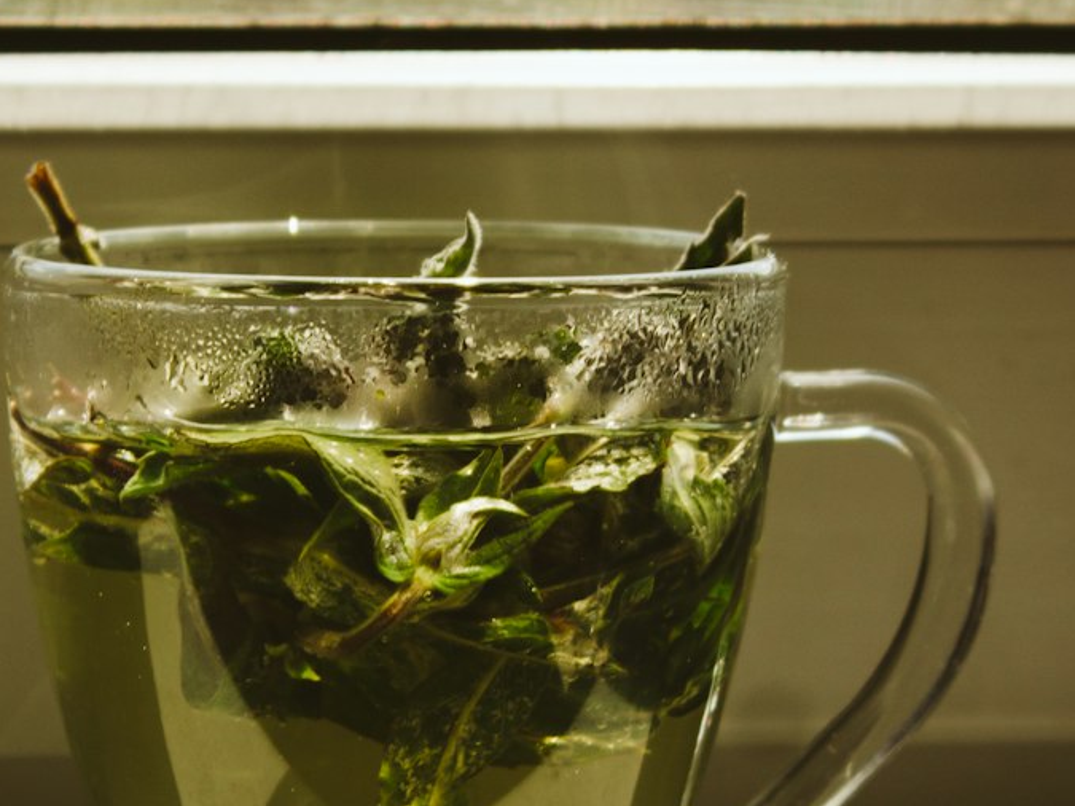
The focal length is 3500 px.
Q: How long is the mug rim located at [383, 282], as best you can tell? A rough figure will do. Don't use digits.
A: nine centimetres
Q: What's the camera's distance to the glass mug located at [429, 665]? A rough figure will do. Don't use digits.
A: thirty-seven centimetres
